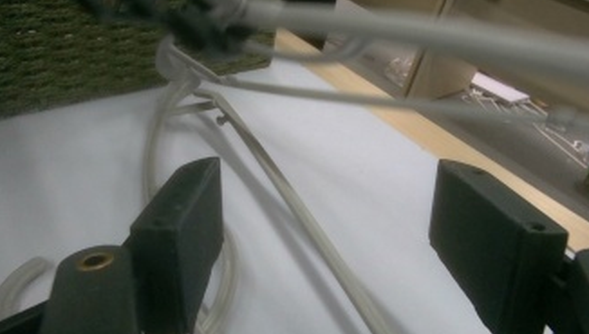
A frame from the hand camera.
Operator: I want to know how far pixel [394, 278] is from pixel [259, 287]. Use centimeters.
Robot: around 9.6 centimetres
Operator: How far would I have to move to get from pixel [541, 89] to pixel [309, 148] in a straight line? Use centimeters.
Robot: around 142.4 centimetres
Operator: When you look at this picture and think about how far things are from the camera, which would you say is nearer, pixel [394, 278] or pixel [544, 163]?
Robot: pixel [394, 278]
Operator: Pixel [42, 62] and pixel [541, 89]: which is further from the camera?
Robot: pixel [541, 89]
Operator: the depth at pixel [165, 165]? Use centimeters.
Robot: around 32.4 centimetres
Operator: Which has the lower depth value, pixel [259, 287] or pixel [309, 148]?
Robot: pixel [259, 287]
